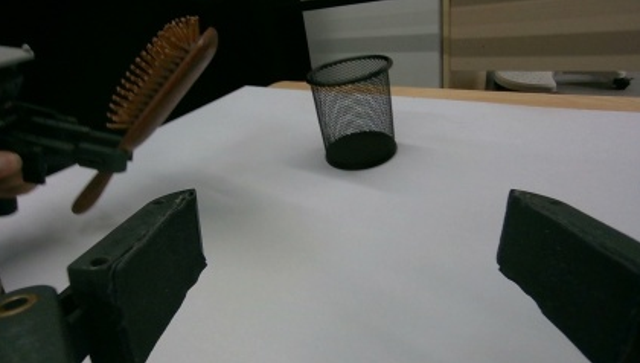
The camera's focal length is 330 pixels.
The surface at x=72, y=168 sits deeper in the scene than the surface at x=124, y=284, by 0.467 meters.
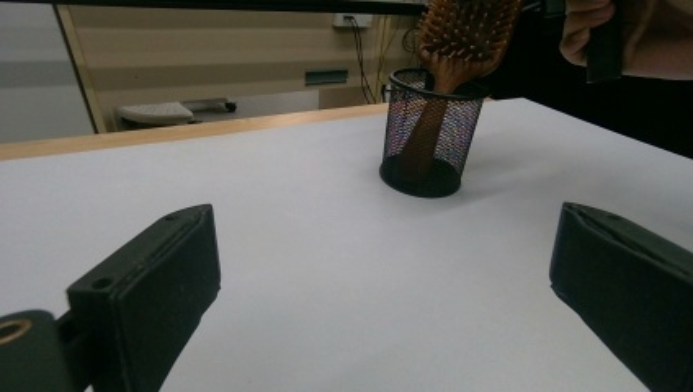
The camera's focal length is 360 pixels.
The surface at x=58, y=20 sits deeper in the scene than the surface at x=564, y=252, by 0.937 meters.
